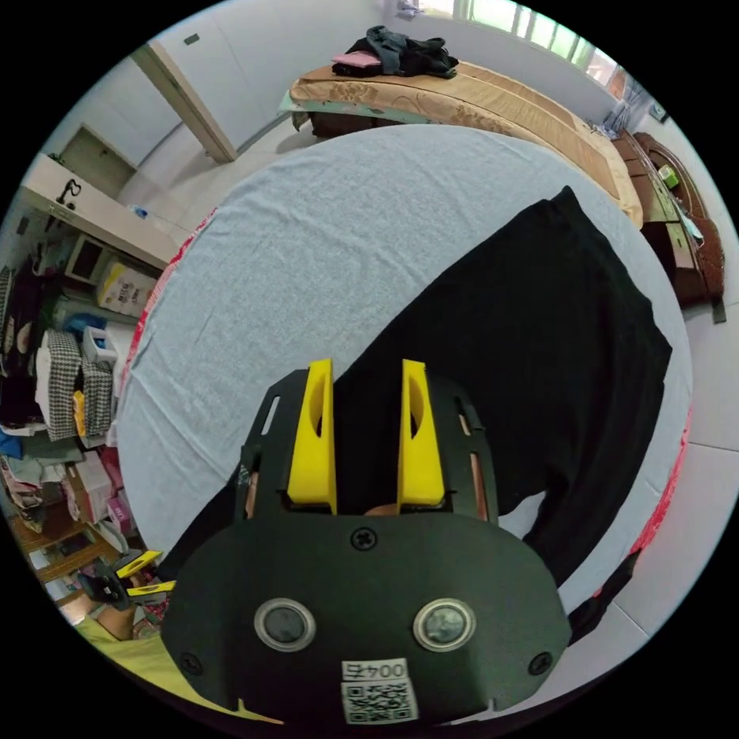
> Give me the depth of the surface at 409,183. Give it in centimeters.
roughly 21.6 cm
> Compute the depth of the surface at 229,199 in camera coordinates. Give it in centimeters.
roughly 22.3 cm
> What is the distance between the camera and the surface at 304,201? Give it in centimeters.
roughly 21.8 cm
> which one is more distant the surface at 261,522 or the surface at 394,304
the surface at 394,304
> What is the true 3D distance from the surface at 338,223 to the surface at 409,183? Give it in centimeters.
roughly 10.9 cm
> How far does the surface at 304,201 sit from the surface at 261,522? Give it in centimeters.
roughly 30.6 cm
